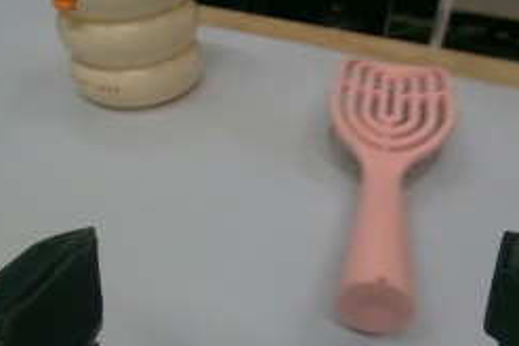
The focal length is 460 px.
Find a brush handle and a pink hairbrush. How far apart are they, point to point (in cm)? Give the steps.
Brush handle: at (377, 296), depth ~ 17.8 cm
Pink hairbrush: at (391, 99), depth ~ 28.5 cm
Difference across the image ~ 11.4 cm
Depth difference = 28.5 - 17.8 = 10.7 cm
Total distance = sqrt(difference across the image**2 + depth difference**2) = sqrt(11.4**2 + 10.7**2) = 15.6 cm
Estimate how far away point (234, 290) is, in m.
0.22
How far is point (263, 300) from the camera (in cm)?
21.3
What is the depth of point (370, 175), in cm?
24.2
